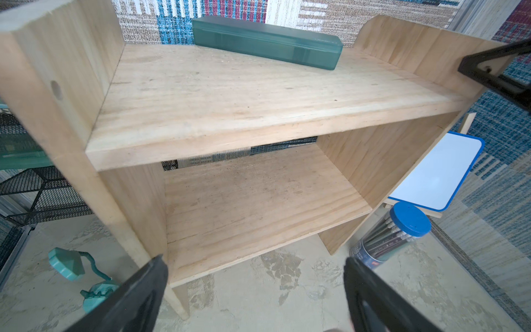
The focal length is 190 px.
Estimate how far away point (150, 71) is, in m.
0.170
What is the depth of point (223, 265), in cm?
26.7
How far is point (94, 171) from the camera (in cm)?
10.5
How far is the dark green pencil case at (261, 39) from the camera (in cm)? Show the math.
Actual span ≈ 17.8 cm
Edges: (192, 26), (340, 54)
Span in pixels = √((340 - 192)² + (54 - 26)²) = 151 px
Depth = focal length × actual span / span in pixels = 190 × 17.8 / 151 = 22.4 cm
